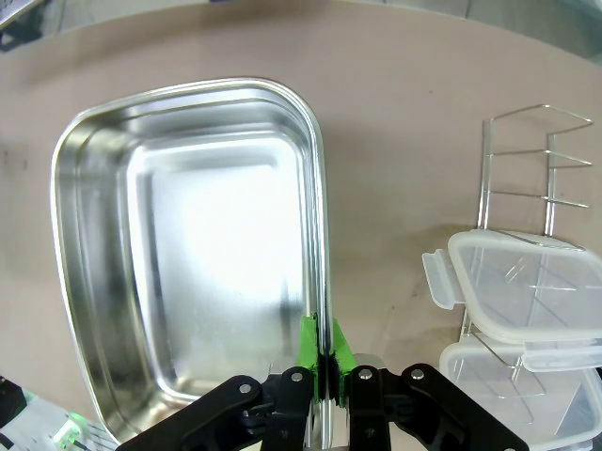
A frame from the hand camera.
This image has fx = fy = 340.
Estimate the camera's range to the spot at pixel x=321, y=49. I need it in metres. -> Roughly 0.296 metres
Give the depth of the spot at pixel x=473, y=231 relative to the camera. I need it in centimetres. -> Roughly 29.5 centimetres
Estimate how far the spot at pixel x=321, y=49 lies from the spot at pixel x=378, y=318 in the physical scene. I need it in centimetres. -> Roughly 27.0 centimetres
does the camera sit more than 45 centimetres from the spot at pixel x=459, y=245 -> No
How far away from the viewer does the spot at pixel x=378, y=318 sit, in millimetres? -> Roughly 329 millimetres
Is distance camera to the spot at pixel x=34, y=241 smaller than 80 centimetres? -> Yes
